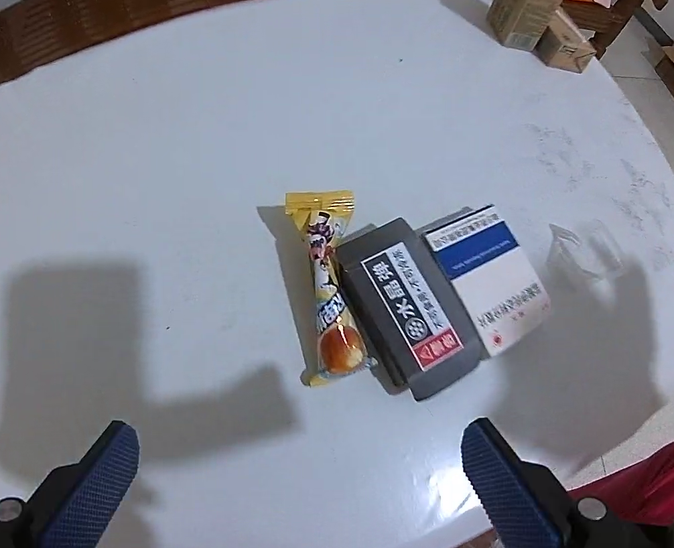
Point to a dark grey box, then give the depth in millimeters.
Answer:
(406, 306), 223 millimeters

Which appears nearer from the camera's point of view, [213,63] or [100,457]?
[100,457]

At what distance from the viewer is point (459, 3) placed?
14.85 inches

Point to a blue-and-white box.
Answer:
[490, 276]

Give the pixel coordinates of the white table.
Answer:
[101, 139]

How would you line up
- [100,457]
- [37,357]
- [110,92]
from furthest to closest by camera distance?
[110,92]
[37,357]
[100,457]

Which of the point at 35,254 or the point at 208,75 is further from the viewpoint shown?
the point at 208,75

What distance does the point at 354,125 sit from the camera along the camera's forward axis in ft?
0.96

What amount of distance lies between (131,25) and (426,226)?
76.1cm

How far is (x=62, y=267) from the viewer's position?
22.9cm

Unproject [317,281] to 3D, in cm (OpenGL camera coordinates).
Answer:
(-1.0, -0.4, -21.7)

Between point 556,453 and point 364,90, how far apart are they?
0.989 ft

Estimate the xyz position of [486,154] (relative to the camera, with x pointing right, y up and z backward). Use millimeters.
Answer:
(118, 95, -299)

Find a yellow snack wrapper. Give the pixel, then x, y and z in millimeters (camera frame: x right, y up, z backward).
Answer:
(328,293), at (-4, -10, -214)

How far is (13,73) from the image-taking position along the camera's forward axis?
58.6cm

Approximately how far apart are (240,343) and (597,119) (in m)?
0.40

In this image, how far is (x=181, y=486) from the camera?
0.20 meters

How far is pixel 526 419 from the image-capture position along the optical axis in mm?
235

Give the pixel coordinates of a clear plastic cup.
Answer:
(580, 252)

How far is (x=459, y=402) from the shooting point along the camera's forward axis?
233 millimetres

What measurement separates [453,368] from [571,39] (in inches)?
14.62

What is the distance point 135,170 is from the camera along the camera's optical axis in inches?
10.19
